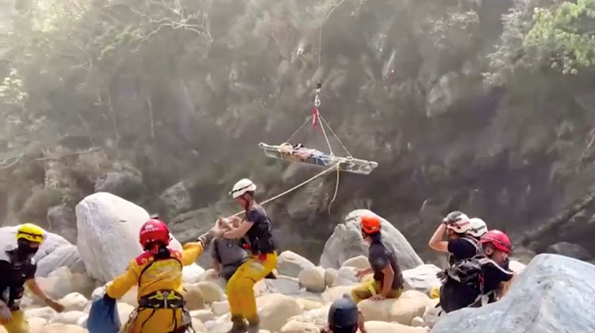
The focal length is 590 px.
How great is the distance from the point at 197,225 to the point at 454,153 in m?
6.88

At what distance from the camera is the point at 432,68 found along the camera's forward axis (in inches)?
546

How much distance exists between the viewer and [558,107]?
1239 cm

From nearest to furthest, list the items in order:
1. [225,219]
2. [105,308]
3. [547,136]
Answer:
[105,308] < [225,219] < [547,136]

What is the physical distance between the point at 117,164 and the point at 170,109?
89.0 inches

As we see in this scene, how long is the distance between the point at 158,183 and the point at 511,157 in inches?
379

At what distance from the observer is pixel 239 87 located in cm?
1692

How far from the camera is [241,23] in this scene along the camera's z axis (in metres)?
17.0

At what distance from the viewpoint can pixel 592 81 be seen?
1205 centimetres

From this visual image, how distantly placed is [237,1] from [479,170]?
341 inches

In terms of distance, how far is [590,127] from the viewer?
39.4 feet

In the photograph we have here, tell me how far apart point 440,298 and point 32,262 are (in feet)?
9.85

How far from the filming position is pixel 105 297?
3.95 m

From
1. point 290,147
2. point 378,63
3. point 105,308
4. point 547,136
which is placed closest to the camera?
point 105,308

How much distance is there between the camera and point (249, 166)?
53.8 ft

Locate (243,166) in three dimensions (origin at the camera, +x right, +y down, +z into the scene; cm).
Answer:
(-150, -1, 1653)

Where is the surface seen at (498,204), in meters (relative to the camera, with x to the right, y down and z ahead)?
(4.38, 0.82, 12.85)

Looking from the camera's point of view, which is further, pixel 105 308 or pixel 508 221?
pixel 508 221

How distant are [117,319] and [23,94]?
1524 centimetres

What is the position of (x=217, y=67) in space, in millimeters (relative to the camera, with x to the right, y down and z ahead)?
(-2341, -2900, 17312)

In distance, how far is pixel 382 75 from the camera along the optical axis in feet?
48.6

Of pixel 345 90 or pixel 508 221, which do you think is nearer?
pixel 508 221

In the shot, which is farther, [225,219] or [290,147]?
[290,147]
